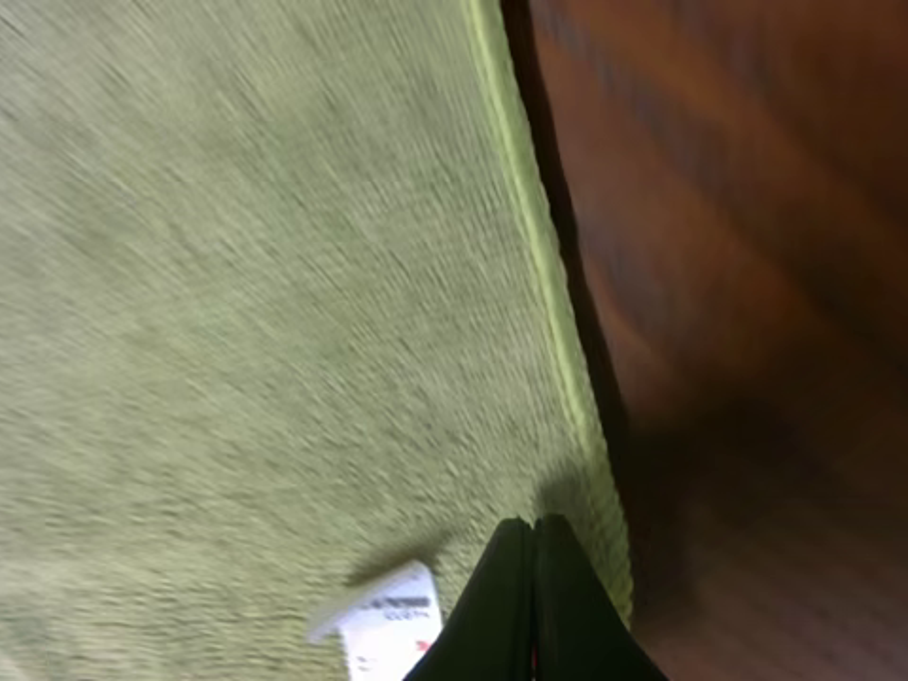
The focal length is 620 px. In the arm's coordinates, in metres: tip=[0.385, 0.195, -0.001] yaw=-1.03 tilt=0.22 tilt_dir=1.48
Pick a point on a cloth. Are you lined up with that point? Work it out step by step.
Cloth: pixel (258, 396)
Going straight down, the gripper lands at: (534, 523)
Gap right in the image ≈ -0.049 m
Gap up in the image ≈ 0.019 m
Image right, in the arm's axes = (cos(yaw), sin(yaw)) = (cos(-1.03), sin(-1.03)) = (0.515, -0.857)
Image up, in the arm's axes = (-sin(yaw), cos(yaw)) = (0.857, 0.515)
Move = gap right × image right + gap up × image up = -0.049 × (0.515, -0.857) + 0.019 × (0.857, 0.515) = (-0.009, 0.052) m
Goal = tip + move = (0.385, 0.195) + (-0.009, 0.052) = (0.376, 0.247) m
Distance to move = √((-0.009)² + 0.052²) = 0.053 m
Lined up (within 0.02 m)? 0.053 ≥ 0.02, so no
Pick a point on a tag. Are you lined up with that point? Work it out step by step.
Tag: pixel (388, 617)
Going straight down, the gripper lands at: (534, 523)
Gap right in the image ≈ -0.028 m
Gap up in the image ≈ -0.025 m
Image right, in the arm's axes = (cos(yaw), sin(yaw)) = (cos(-1.03), sin(-1.03)) = (0.515, -0.857)
Image up, in the arm's axes = (-sin(yaw), cos(yaw)) = (0.857, 0.515)
Move = gap right × image right + gap up × image up = -0.028 × (0.515, -0.857) + (-0.025) × (0.857, 0.515) = (-0.036, 0.011) m
Goal = tip + move = (0.385, 0.195) + (-0.036, 0.011) = (0.349, 0.206) m
Distance to move = √((-0.036)² + 0.011²) = 0.038 m
Lined up (within 0.02 m)? 0.038 ≥ 0.02, so no
